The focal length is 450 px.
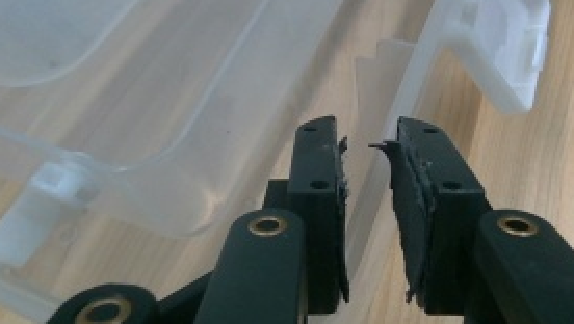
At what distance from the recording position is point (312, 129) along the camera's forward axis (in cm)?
11.1

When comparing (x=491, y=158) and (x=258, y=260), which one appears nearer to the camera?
(x=258, y=260)

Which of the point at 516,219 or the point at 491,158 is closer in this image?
the point at 516,219

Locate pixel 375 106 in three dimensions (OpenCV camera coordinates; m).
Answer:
(0.049, -0.030, 0.243)

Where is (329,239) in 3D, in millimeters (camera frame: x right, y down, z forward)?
(8, 14, 83)

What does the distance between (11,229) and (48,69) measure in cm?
11.3

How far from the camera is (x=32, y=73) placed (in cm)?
29.9

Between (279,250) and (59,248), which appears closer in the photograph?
(279,250)

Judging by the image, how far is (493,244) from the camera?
6.7 cm

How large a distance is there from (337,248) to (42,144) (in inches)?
8.99

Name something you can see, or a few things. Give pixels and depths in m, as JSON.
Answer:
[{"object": "box", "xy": [152, 50], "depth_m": 0.296}]

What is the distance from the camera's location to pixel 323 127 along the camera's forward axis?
11.1 cm

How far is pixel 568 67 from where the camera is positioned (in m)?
0.237

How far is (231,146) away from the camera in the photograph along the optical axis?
24.4cm

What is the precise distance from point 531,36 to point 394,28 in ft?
0.346

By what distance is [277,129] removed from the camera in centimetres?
24.6

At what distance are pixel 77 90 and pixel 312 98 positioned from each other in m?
0.144

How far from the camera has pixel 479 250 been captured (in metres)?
0.071
